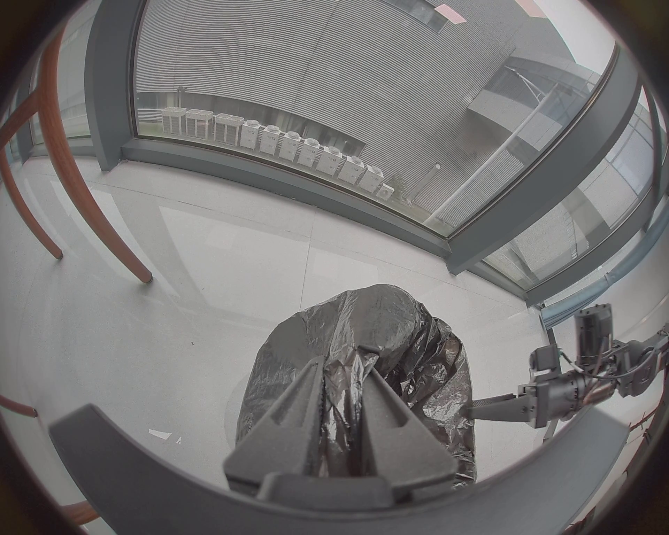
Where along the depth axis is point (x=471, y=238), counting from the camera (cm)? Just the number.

65.5

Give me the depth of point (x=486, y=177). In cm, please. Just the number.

51.1

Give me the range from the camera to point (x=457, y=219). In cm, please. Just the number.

70.4

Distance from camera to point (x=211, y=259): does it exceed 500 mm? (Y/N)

N

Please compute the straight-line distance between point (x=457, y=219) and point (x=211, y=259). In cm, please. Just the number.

91.6

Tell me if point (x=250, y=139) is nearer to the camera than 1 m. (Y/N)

Y

